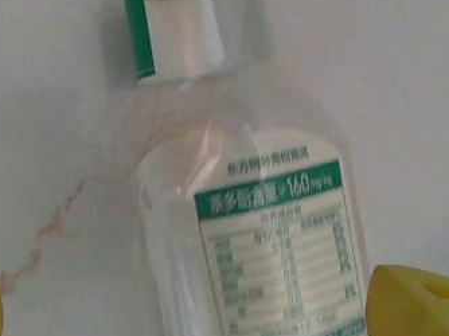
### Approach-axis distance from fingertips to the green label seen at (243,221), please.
around 2.9 cm

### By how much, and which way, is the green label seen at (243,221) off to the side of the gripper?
right 1.4 cm

